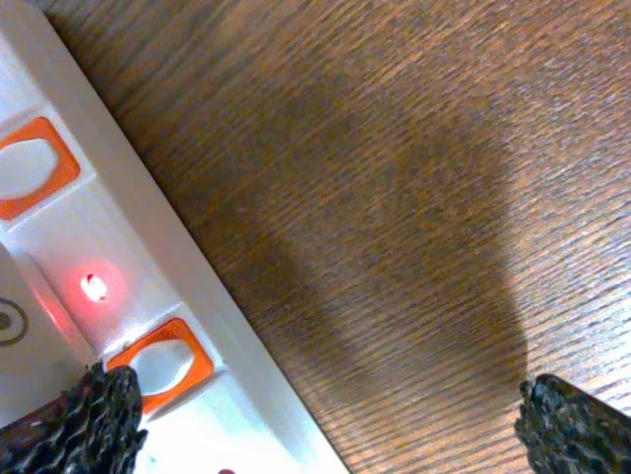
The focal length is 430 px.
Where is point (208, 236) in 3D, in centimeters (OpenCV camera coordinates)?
(-2.9, 0.0, 11.7)

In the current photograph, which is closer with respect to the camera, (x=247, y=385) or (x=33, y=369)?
(x=33, y=369)

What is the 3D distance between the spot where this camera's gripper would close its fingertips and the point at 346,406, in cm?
2.5

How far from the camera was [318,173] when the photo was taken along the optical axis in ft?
0.343

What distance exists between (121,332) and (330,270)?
5.1 centimetres

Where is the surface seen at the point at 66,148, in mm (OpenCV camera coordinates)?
(-56, -20, 98)

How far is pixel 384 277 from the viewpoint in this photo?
4.14 inches

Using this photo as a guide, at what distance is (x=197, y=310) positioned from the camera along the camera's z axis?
101 millimetres

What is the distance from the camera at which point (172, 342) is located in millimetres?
99

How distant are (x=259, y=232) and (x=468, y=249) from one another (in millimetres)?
53

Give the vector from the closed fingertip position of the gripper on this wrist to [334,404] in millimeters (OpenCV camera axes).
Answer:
(1, 12, 23)

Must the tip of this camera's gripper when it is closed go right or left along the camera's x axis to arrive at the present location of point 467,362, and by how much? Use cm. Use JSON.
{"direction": "right", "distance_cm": 3.3}

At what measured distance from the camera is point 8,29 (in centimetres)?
10.0

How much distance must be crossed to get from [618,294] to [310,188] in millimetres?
74

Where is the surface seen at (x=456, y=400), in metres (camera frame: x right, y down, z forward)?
(0.036, 0.042, 0.107)

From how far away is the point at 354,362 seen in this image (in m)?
0.113

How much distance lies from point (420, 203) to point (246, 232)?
4.6cm

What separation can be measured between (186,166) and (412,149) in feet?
0.194

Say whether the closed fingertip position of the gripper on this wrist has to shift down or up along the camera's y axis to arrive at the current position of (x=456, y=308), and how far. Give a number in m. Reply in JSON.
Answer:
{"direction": "up", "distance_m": 0.017}

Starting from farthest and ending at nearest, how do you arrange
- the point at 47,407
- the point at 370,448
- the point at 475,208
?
1. the point at 370,448
2. the point at 475,208
3. the point at 47,407

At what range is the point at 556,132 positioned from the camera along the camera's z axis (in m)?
0.087

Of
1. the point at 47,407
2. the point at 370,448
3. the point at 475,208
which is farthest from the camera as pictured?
the point at 370,448

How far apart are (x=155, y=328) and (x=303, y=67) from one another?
0.069 meters

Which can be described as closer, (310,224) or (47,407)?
(47,407)

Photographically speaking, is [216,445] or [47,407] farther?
[216,445]

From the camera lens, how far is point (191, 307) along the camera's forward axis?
0.100 m

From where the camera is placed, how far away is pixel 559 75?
0.084 meters
